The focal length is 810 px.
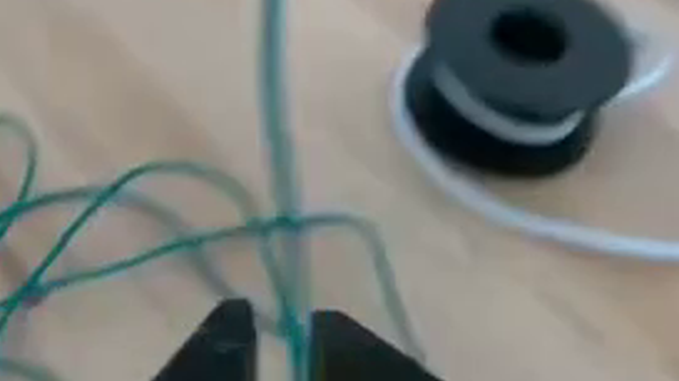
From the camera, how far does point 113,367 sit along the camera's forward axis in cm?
23.1

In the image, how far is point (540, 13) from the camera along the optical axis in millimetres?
284

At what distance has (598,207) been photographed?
282 mm

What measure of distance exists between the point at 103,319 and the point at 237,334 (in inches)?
6.32

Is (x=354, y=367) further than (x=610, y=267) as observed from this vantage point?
No

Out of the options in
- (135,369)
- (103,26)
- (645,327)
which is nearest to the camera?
(135,369)

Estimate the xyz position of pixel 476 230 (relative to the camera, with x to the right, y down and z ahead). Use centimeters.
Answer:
(4.3, 1.3, 27.2)

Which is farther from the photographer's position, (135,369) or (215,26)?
(215,26)

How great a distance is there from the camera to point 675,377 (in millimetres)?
249

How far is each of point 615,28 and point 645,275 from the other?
0.081 meters

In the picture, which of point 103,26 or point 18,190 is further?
point 103,26

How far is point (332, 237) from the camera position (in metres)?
0.265

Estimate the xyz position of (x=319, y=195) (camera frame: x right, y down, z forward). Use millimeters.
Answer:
(-8, 2, 274)

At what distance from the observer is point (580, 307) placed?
0.851ft

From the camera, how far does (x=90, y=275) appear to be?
248 mm

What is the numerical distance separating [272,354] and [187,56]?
0.127m

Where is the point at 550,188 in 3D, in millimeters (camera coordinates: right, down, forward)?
(69, -1, 285)

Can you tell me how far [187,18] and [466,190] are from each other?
0.129 metres

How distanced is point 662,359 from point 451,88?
0.103 meters

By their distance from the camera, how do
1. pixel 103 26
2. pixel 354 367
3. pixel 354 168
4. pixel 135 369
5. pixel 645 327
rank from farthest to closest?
pixel 103 26 → pixel 354 168 → pixel 645 327 → pixel 135 369 → pixel 354 367

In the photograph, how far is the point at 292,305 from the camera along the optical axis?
0.249m

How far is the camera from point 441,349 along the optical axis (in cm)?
24.6

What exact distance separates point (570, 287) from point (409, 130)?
0.075 metres
